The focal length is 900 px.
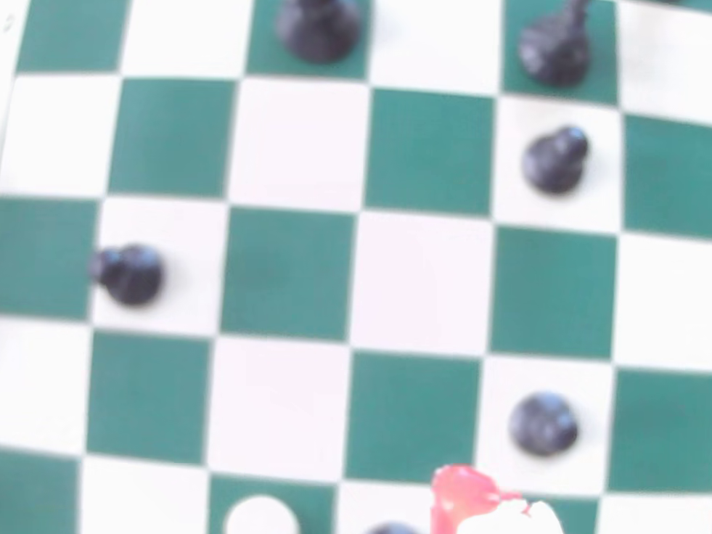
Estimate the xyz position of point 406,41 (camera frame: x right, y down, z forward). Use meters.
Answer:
(0.015, -0.068, 0.261)

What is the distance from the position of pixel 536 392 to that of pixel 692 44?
12.4cm

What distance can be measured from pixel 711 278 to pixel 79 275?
188 mm

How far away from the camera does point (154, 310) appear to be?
252 millimetres

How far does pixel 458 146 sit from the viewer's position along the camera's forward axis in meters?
0.257

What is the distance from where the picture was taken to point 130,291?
0.246 m

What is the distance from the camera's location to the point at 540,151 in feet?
0.811

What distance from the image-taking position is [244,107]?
0.851 ft

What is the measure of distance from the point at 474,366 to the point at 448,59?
0.091 metres

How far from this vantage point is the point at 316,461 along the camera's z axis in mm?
246

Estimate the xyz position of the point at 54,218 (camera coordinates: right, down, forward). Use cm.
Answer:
(-9.0, -1.6, 25.6)

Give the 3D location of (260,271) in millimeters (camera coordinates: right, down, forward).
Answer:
(-27, 1, 253)

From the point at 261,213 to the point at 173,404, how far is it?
60mm

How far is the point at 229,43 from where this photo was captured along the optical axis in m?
0.262

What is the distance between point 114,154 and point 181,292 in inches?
1.86

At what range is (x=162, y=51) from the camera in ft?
0.861

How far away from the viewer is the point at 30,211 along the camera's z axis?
0.843 ft
